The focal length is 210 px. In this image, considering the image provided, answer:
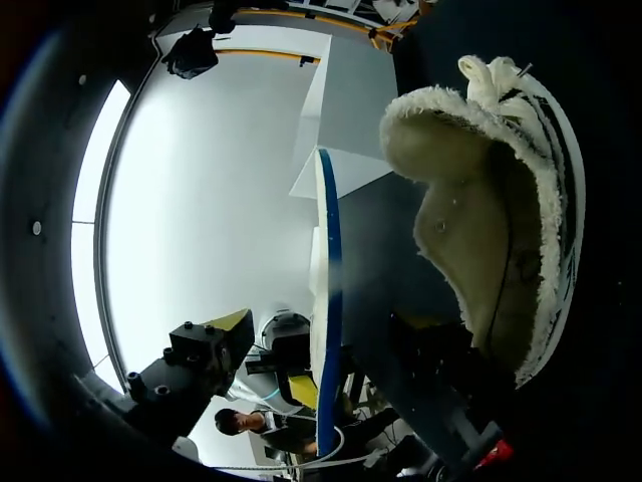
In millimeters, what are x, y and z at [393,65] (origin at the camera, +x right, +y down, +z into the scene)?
(147, -360, 310)

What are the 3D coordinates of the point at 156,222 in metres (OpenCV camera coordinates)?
(-1.273, -0.126, 1.248)

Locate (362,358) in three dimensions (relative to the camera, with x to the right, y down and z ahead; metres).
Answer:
(0.077, 0.235, 0.361)

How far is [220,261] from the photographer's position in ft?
4.580

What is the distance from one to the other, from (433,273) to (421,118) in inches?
7.60

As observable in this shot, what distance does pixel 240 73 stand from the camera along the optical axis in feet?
4.295

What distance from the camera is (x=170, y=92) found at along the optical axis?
119.5 cm

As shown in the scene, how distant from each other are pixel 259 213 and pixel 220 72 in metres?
1.384

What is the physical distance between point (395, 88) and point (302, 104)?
55.53 inches

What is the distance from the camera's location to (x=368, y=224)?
407mm

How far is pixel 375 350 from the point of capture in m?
0.322

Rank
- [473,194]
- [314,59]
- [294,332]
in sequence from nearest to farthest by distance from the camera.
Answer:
[473,194]
[294,332]
[314,59]

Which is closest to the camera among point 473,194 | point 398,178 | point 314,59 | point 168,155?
point 473,194

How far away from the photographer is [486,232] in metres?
0.111

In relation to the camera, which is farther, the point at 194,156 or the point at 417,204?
the point at 194,156

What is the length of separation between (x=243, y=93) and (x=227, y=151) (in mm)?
536

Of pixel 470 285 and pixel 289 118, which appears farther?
pixel 289 118

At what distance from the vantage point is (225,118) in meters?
1.331

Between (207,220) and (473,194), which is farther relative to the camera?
(207,220)

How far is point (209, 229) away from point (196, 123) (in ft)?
2.916

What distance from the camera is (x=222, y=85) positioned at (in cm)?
129.1

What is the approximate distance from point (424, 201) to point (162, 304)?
1817 mm

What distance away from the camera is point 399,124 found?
89mm
